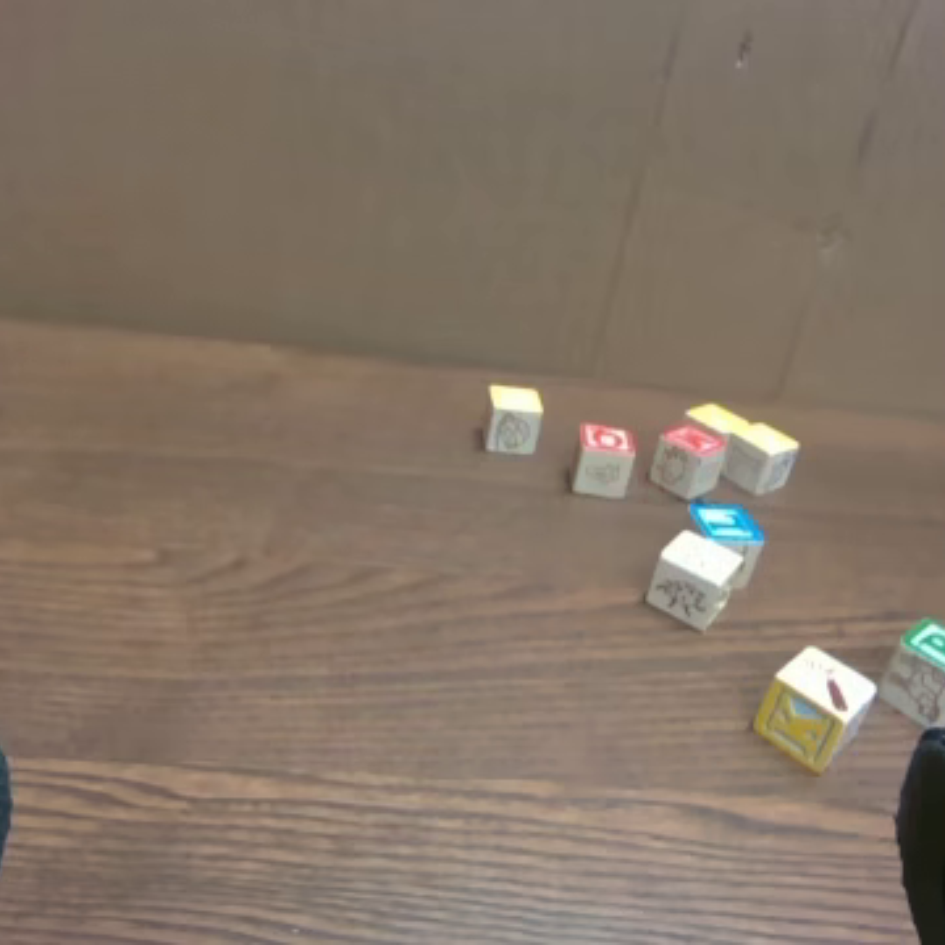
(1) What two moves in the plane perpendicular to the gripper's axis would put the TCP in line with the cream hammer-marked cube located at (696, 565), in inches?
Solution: right by 5 inches, down by 5 inches
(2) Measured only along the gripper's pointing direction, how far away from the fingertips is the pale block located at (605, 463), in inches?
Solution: 14 inches
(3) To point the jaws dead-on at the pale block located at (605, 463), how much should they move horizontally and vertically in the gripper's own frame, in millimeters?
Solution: right by 91 millimeters, down by 131 millimeters
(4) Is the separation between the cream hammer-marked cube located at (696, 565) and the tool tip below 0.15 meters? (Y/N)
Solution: N
